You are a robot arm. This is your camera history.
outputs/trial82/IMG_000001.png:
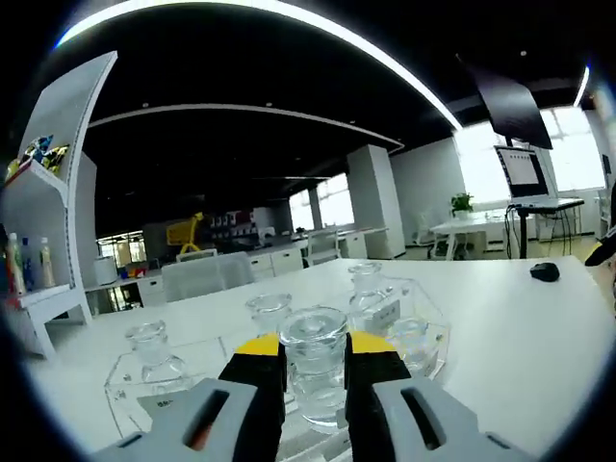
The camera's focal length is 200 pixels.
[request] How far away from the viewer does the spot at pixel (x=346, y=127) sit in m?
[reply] 3.27m from the camera.
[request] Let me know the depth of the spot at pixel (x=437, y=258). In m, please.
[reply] The depth is 2.05m.
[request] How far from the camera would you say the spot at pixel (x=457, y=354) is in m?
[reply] Maybe 0.20m.
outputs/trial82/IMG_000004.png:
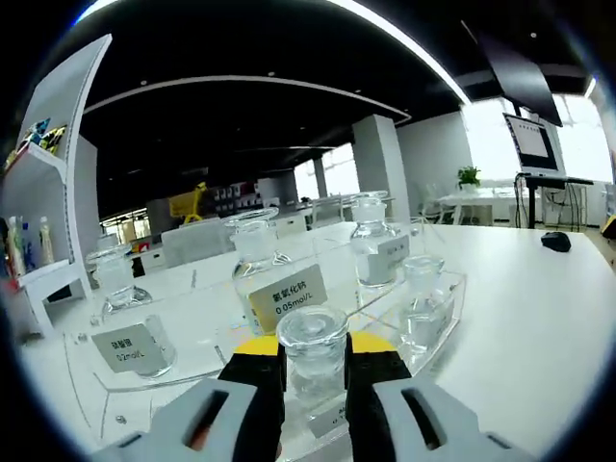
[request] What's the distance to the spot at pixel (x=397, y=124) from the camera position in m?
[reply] Around 4.66m.
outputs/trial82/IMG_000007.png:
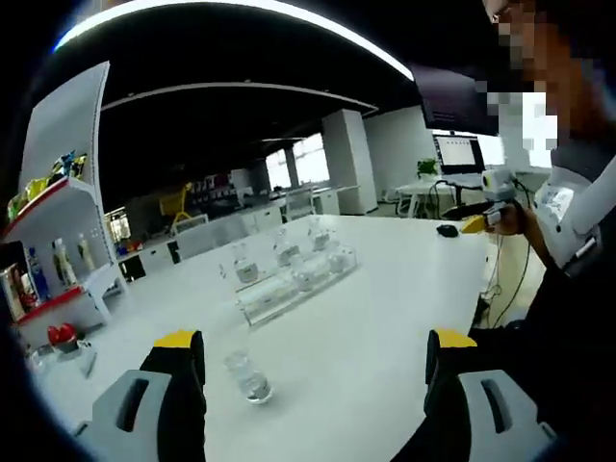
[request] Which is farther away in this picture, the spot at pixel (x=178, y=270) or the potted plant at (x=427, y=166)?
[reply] the potted plant at (x=427, y=166)
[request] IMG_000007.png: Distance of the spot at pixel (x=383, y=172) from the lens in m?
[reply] Maybe 5.27m.
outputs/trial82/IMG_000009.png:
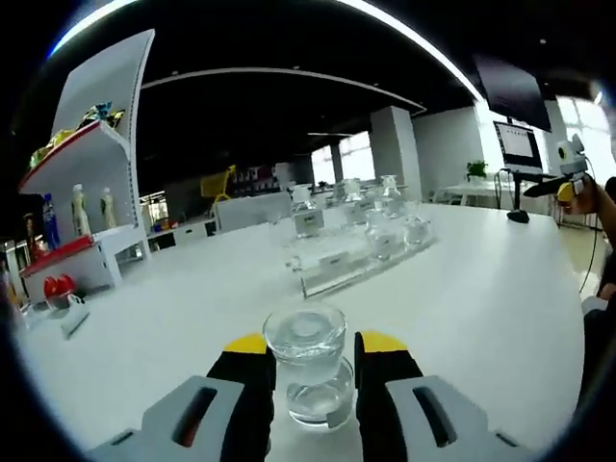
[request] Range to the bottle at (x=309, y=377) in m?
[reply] Maybe 0.08m.
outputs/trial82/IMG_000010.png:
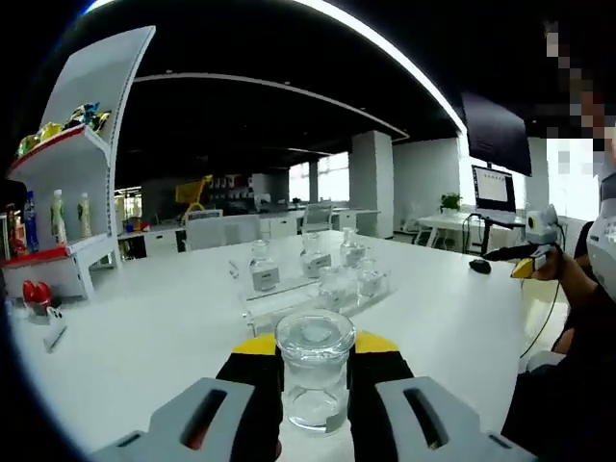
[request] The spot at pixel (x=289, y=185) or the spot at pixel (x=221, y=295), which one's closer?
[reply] I'd say the spot at pixel (x=221, y=295).
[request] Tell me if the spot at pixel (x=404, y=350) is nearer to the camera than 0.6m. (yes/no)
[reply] Yes.
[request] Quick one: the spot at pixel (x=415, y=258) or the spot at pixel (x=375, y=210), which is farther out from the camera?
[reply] The farther one is the spot at pixel (x=375, y=210).
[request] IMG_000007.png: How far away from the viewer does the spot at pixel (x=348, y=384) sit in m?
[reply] The spot at pixel (x=348, y=384) sits about 0.22m away.
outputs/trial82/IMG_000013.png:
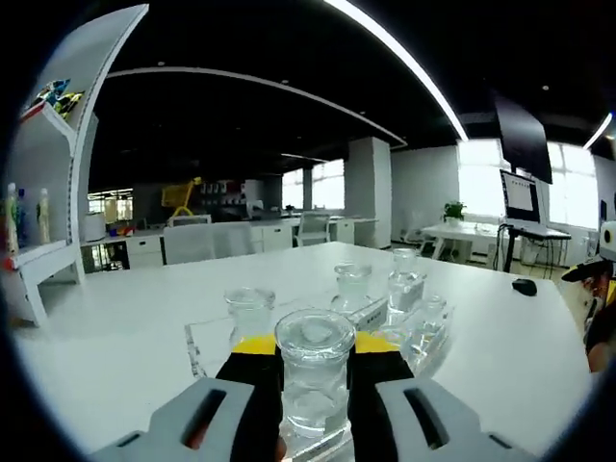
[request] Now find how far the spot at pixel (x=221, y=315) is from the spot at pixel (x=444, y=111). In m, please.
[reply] Around 3.62m.
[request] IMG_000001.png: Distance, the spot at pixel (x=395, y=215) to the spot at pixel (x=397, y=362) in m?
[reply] It's about 4.54m.
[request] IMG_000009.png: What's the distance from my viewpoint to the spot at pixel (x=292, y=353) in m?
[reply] The camera is 0.08m from the spot at pixel (x=292, y=353).
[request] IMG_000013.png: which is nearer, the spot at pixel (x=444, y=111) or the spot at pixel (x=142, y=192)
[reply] the spot at pixel (x=444, y=111)
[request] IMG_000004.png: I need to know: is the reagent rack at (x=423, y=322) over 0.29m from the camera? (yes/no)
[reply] No.
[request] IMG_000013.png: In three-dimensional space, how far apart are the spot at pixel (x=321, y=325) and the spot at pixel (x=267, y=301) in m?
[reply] Approximately 0.06m.
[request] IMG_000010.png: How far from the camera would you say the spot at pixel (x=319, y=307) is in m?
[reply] It's 0.35m away.
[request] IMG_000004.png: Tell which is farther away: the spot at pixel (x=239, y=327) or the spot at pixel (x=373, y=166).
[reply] The spot at pixel (x=373, y=166), by depth.
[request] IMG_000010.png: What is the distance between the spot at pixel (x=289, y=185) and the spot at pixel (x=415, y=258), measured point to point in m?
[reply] approx 5.42m
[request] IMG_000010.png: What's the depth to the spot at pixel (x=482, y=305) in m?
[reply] 0.34m from the camera.
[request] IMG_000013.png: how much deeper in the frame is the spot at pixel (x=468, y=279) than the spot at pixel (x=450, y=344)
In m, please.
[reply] 0.27m more distance.
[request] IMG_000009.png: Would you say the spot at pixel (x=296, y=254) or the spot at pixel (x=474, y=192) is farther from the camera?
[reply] The spot at pixel (x=474, y=192) is further.
